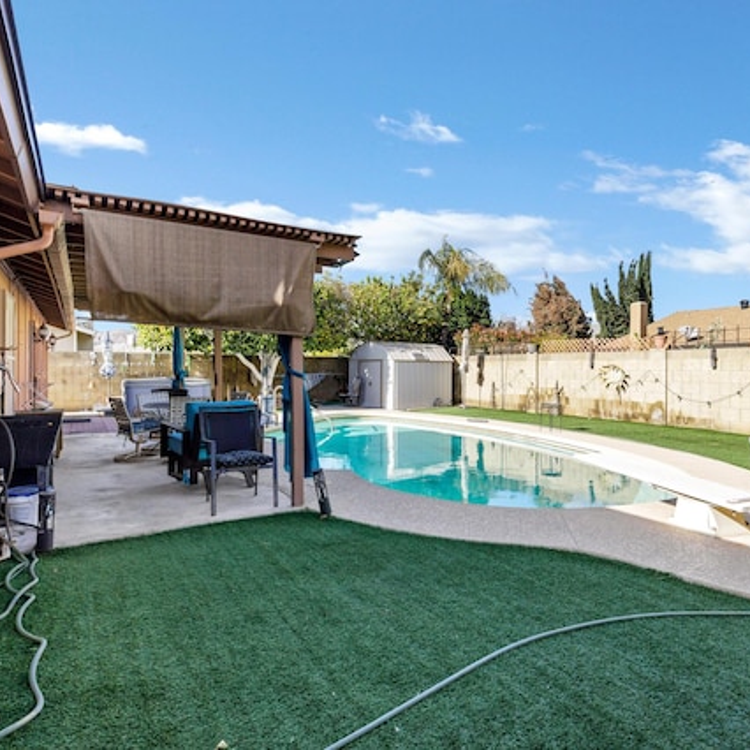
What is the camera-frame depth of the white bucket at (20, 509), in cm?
489.1
